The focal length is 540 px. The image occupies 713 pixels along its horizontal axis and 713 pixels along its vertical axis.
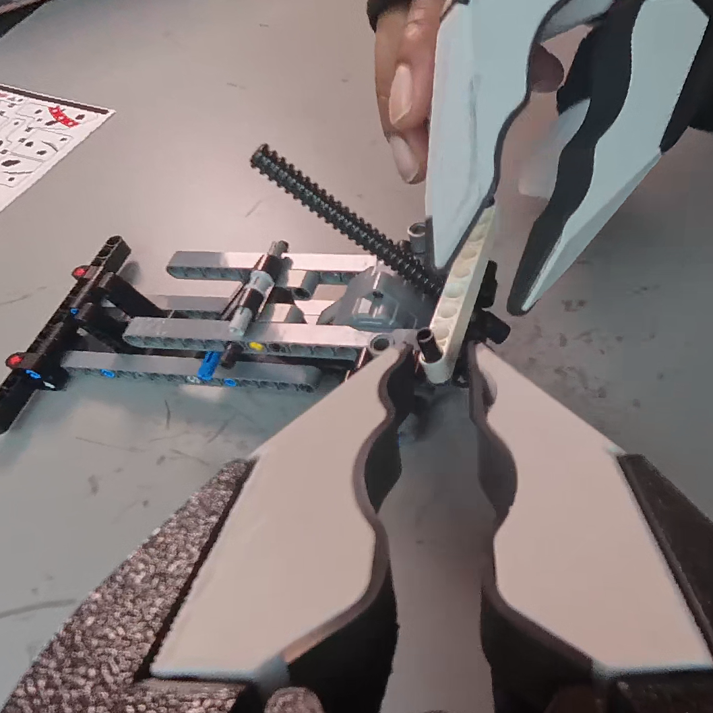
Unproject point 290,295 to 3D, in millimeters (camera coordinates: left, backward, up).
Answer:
(21, -215, 21)

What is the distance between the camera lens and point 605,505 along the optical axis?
78 mm

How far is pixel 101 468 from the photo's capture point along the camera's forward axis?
224 mm

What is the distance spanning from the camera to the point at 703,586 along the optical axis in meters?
0.063

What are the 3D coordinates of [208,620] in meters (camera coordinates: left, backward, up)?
(0.018, -0.070, -0.034)

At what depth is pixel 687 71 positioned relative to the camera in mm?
154

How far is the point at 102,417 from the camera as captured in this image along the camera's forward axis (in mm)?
239

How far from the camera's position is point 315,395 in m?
0.225

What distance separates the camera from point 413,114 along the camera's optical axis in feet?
0.529

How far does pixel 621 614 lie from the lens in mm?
61

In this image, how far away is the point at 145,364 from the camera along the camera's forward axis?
0.232 meters

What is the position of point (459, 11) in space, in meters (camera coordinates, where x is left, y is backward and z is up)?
(-0.028, -0.142, 0.085)
